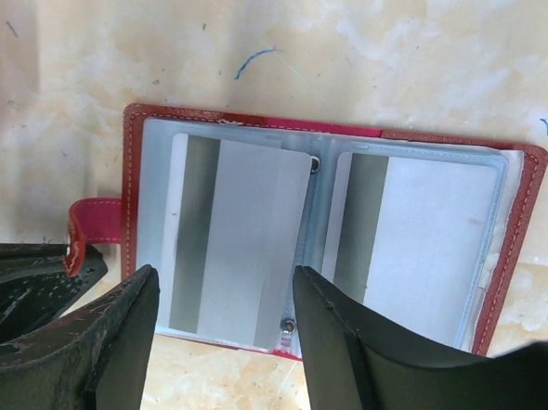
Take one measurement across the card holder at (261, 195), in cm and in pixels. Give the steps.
True span ≈ 16.1 cm
Edges: (122, 220), (515, 262)
Apparent span = √((515 − 122)² + (262 − 220)²) = 395 px
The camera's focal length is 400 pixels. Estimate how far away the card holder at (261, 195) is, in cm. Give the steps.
Distance = focal length × true span ÷ apparent span = 400 × 16.1 ÷ 395 = 16.3 cm
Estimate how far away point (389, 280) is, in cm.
15.5
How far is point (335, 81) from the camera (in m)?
0.151
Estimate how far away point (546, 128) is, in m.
0.142
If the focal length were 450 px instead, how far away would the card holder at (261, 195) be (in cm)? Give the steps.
Distance = focal length × true span ÷ apparent span = 450 × 16.1 ÷ 395 = 18.3 cm
